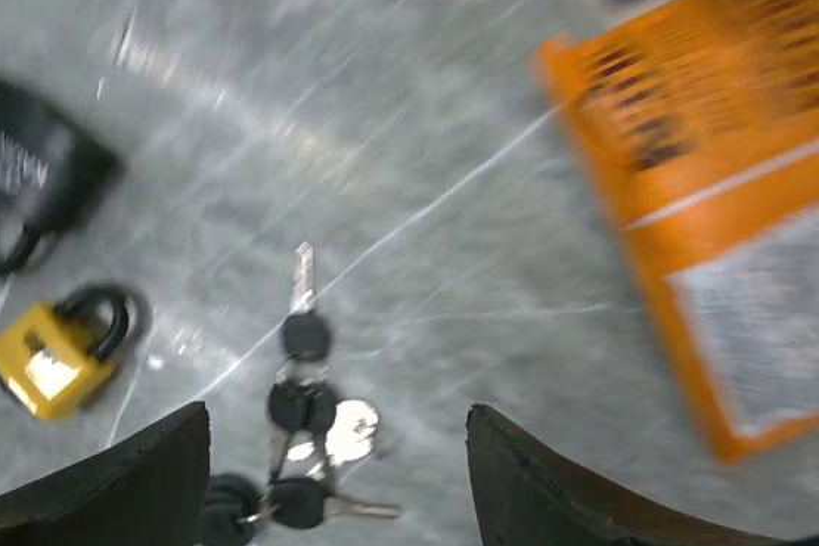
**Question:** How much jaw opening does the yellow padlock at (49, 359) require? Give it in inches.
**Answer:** 2.5 inches.

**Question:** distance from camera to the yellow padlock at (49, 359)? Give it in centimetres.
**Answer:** 26.1 centimetres.

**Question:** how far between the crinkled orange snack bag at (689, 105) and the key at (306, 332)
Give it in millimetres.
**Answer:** 175 millimetres.

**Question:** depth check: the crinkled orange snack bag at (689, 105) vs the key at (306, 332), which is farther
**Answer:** The key.

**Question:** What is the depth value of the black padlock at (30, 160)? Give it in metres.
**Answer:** 0.253 metres.

